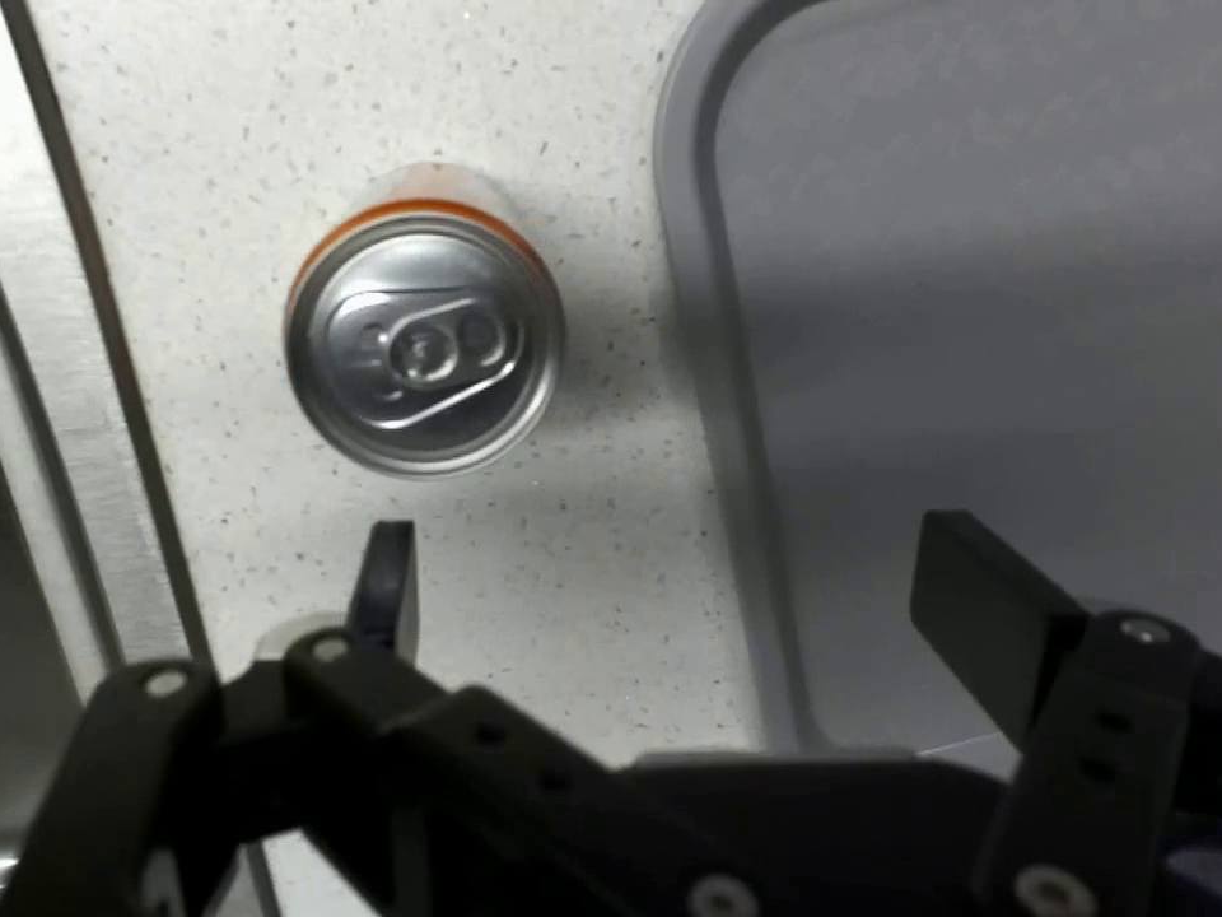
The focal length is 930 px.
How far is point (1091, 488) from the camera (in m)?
0.312
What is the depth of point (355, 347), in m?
0.179
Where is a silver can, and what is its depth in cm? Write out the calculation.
Position in the image: (424, 310)
Endpoints: (350, 217), (498, 457)
Size in the image = √((498 - 350)² + (457 - 217)²) = 282 px
True size ≈ 5.5 cm
Depth = focal length × true size / size in the image = 930 × 5.5 / 282 = 18.1 cm
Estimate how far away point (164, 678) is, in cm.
10.8
